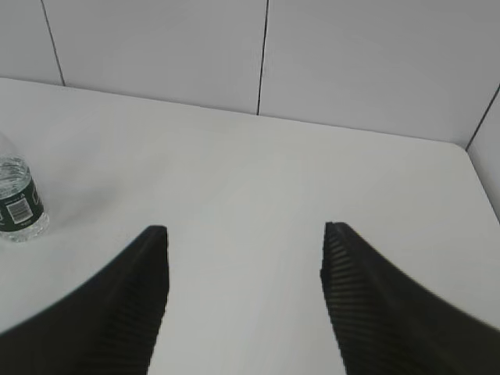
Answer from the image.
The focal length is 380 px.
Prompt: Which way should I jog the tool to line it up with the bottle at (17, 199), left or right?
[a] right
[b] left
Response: [b] left

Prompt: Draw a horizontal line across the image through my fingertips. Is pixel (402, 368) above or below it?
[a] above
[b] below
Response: [b] below

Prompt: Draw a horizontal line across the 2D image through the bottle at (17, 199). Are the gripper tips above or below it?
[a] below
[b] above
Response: [a] below

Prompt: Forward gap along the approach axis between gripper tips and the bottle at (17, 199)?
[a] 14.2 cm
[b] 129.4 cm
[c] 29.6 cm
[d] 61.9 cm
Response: [c] 29.6 cm

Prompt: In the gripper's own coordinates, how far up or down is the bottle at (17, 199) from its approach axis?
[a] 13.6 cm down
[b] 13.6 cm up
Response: [a] 13.6 cm down

